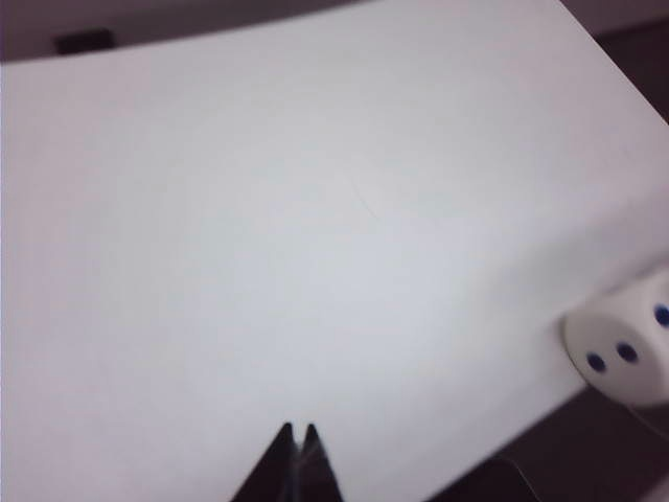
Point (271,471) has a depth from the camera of 8.1 centimetres.
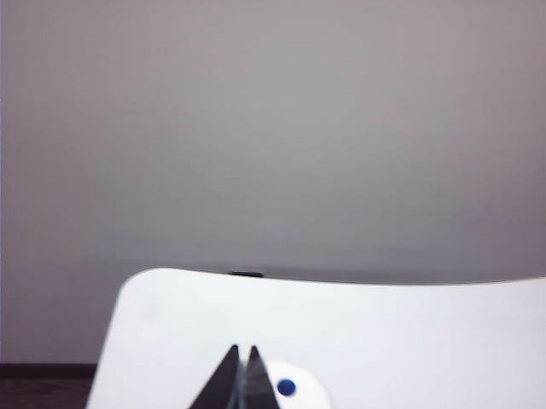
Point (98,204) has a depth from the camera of 81.7 centimetres.
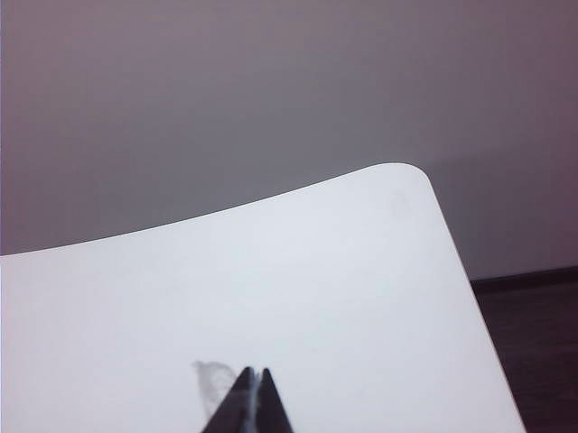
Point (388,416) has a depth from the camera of 26.6 centimetres.
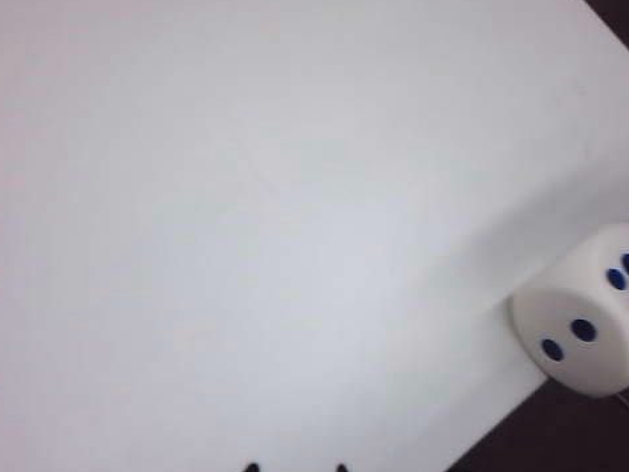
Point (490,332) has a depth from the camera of 38.7 centimetres.
